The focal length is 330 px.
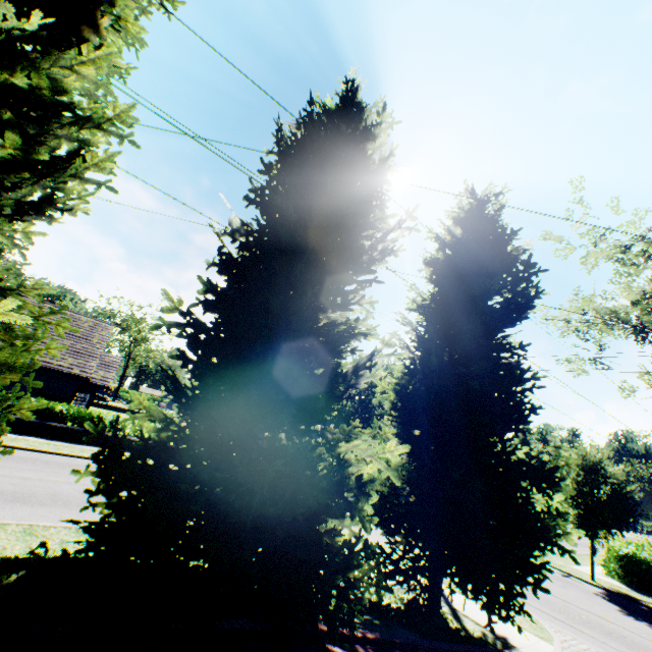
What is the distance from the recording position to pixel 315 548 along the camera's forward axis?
432 cm

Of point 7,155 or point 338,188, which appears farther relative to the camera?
point 338,188

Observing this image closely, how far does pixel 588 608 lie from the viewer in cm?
1154

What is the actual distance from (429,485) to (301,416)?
342 cm

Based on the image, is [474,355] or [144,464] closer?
[144,464]

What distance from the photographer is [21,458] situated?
12.5 meters

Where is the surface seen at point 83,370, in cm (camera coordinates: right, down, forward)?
(-1541, 281, 2067)

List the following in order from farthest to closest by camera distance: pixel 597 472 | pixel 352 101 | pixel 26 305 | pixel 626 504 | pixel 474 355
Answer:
pixel 597 472, pixel 626 504, pixel 474 355, pixel 352 101, pixel 26 305

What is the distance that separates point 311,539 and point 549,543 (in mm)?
5326

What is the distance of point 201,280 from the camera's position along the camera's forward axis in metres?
5.97

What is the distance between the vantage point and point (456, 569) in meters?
6.50

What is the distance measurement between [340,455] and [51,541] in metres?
6.54

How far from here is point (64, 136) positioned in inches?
181

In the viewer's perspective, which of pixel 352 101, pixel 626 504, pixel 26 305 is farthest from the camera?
pixel 626 504

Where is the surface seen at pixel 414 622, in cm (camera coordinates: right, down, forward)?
(174, 588, 645)

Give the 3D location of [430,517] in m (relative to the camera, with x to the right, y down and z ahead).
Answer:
(2.30, 4.21, 7.18)

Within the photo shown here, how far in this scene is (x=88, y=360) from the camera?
21594 mm

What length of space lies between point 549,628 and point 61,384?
25.2 metres

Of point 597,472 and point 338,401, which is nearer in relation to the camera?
point 338,401

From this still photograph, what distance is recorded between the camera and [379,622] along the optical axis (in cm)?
627

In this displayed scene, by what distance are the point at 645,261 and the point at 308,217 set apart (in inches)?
927

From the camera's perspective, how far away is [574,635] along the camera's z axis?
8.94 metres

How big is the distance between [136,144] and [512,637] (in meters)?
12.9
